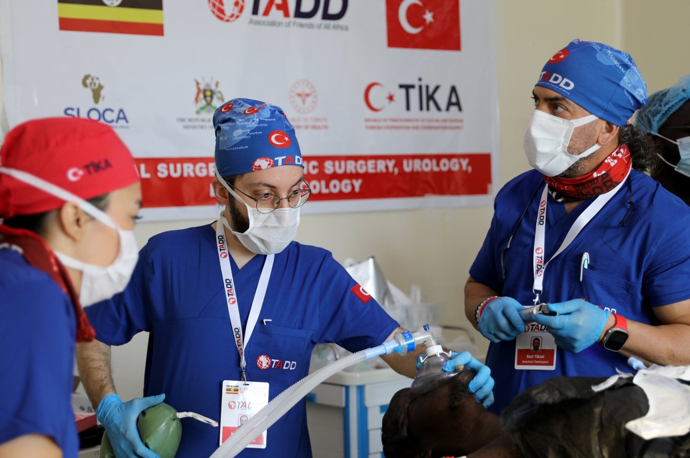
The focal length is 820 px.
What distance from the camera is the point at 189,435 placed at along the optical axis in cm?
161

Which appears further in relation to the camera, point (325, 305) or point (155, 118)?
point (155, 118)

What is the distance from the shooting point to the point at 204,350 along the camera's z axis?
1638mm

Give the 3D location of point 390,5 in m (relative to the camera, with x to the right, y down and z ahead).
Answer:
(0.19, -0.96, 3.51)

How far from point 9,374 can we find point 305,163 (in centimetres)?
246

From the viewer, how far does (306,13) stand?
10.9 feet

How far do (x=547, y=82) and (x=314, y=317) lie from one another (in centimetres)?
75

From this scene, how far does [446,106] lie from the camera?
366cm

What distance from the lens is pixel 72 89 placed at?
2854 millimetres

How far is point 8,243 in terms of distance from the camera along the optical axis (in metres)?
0.97

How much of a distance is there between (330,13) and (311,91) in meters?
0.34

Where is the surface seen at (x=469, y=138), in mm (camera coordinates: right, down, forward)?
(563, -411, 3733)

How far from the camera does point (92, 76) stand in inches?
114

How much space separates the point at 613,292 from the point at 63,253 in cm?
120

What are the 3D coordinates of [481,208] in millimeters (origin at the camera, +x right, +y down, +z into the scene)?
(631, -95, 3811)

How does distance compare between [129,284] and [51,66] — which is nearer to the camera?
[129,284]

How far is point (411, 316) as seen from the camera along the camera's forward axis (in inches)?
122

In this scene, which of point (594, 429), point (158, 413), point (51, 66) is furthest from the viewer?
point (51, 66)

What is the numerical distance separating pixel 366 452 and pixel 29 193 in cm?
201

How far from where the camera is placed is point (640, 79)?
6.22ft

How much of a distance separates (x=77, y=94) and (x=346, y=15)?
1.18 meters

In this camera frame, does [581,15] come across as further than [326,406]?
Yes

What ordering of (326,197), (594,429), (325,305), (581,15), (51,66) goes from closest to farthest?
1. (594,429)
2. (325,305)
3. (51,66)
4. (326,197)
5. (581,15)
